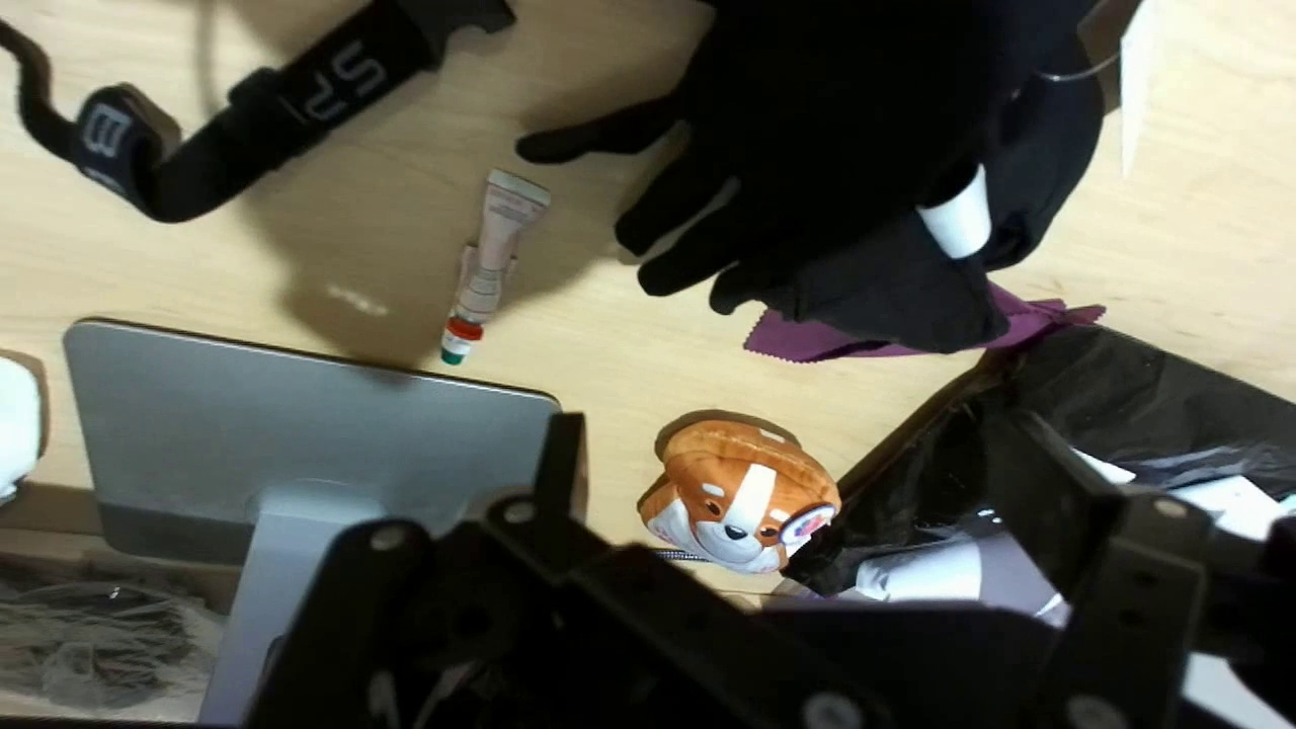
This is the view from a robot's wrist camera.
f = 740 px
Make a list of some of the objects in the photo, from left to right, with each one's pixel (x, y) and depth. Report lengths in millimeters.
1. white plastic object: [20, 406], 376 mm
2. clear plastic bag: [103, 650], 462 mm
3. black strap: [119, 140], 253 mm
4. small ointment tube: [512, 204], 325 mm
5. corgi plush toy: [737, 496], 443 mm
6. purple cloth: [774, 335], 407 mm
7. black glove: [832, 119], 259 mm
8. white plastic object: [961, 226], 270 mm
9. black plastic bag: [1168, 420], 452 mm

